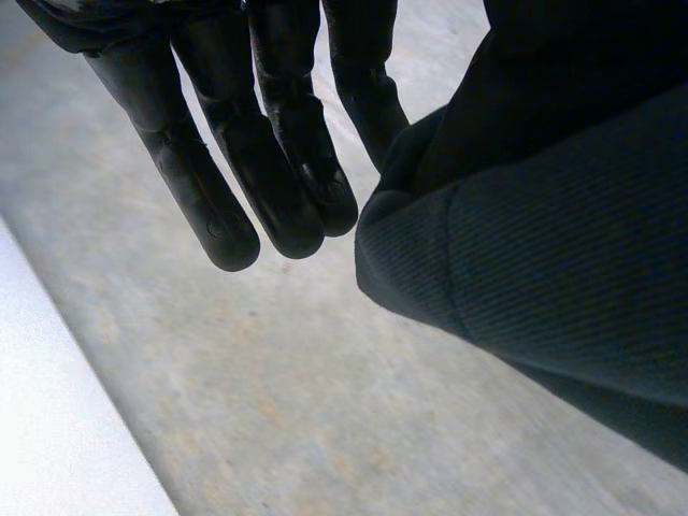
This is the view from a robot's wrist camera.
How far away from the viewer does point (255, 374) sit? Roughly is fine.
76 cm.
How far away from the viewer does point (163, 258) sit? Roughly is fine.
84 cm.
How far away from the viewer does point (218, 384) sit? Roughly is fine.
76 cm.
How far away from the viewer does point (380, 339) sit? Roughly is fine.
76 cm.
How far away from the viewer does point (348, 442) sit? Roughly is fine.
72 cm.
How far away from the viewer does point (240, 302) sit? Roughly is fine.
80 cm.
